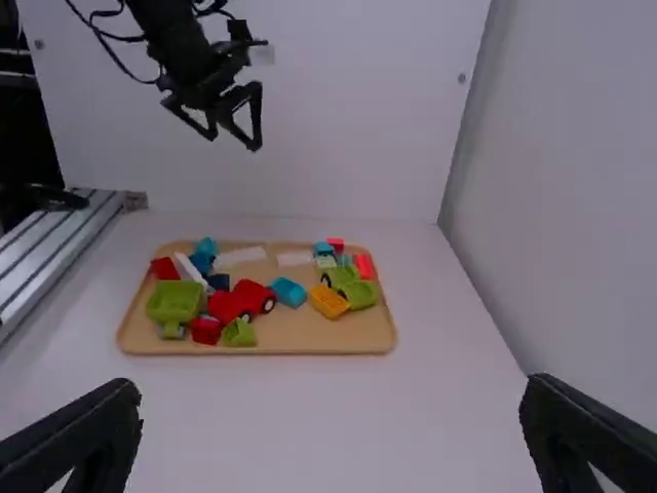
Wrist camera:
Q: What's the end-to-end length of the block at column 291, row 293? A rough figure will do.
A: approximately 58 mm
Q: Is the block at column 291, row 293 small enough across to fit a 20 mm opening?
A: no
Q: Please report the distance between the lens and the block at column 291, row 293. A rough figure will do.
A: approximately 612 mm
